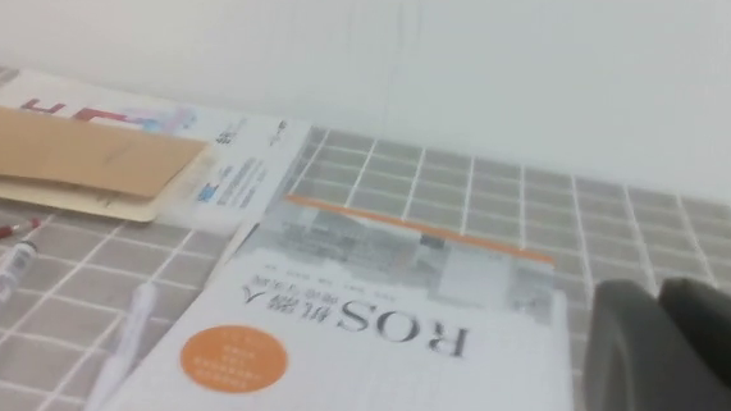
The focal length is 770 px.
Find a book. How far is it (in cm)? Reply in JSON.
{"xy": [343, 393], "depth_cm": 36.4}
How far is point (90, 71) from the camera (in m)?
0.800
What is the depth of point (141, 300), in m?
0.469
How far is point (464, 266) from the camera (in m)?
0.481
